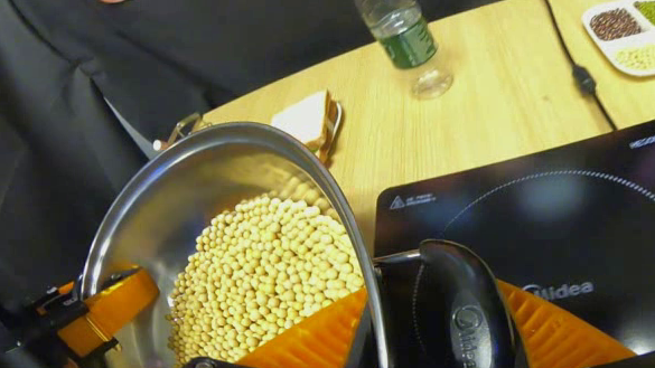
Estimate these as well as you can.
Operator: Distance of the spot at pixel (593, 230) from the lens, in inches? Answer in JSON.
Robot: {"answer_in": 7.7}
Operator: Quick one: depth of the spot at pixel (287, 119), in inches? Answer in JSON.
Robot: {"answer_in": 20.8}
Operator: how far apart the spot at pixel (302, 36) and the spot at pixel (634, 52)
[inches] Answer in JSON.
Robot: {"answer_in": 23.6}
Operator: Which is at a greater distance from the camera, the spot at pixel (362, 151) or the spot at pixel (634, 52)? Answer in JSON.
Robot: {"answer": "spot at pixel (362, 151)"}
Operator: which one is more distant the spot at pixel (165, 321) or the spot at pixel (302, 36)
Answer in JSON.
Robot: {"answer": "spot at pixel (302, 36)"}
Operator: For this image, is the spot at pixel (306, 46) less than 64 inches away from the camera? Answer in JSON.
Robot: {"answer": true}
